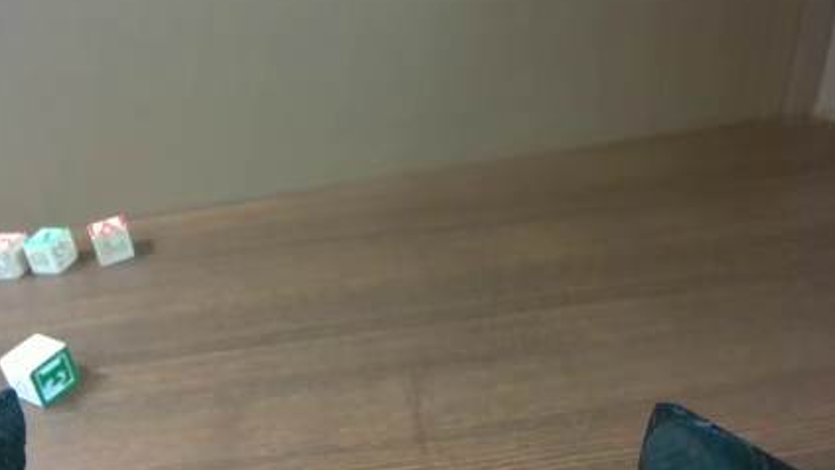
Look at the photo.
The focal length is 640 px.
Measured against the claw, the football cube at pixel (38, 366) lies left.
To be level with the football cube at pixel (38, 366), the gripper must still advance 0.238 m.
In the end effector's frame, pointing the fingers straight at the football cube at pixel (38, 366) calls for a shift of 0.182 m left and 0.184 m down.
